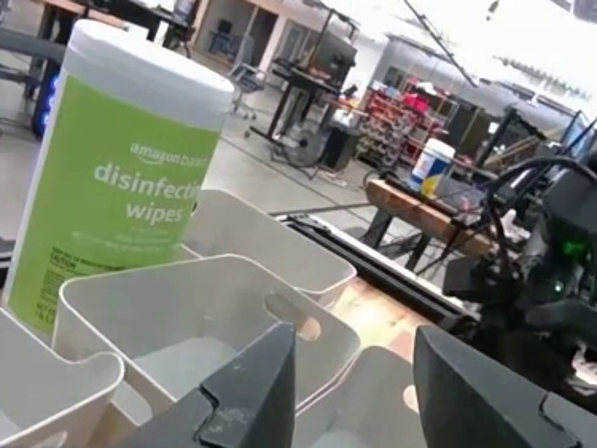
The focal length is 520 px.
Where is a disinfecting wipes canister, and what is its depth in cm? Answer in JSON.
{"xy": [140, 101], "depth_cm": 29.6}
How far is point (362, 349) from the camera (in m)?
0.38
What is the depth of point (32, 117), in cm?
346.8
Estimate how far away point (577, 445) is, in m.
0.06
